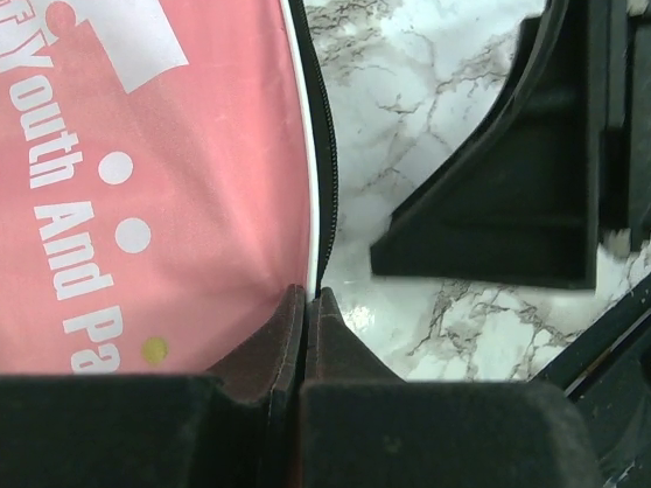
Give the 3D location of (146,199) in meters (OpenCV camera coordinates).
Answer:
(-0.057, -0.014, 0.146)

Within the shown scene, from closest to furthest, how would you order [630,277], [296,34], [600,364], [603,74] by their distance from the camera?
[603,74] → [296,34] → [600,364] → [630,277]

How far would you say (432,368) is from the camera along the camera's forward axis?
0.260m

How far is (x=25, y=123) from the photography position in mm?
144

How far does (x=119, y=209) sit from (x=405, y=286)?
0.164 metres

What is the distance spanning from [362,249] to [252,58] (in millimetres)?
127

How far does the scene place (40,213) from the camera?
0.465ft

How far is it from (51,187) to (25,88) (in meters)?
0.033

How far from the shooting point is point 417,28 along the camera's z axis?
29.6cm

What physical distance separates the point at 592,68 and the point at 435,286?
16.0 centimetres

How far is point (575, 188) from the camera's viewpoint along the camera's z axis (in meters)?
0.148

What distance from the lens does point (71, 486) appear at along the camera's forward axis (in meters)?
0.029

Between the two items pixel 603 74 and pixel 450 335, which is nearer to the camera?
pixel 603 74

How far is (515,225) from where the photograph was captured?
159 mm

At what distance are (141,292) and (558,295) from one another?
0.924 feet

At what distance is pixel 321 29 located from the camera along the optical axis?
0.262 meters

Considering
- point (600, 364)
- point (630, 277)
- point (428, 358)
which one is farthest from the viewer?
point (630, 277)

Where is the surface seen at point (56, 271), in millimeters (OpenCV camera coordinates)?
(-82, 8, 140)

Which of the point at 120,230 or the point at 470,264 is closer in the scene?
the point at 120,230

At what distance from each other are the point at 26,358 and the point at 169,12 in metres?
0.116

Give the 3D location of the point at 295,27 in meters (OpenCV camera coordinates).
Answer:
(-0.010, -0.075, 0.158)

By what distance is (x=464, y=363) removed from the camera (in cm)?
27.1
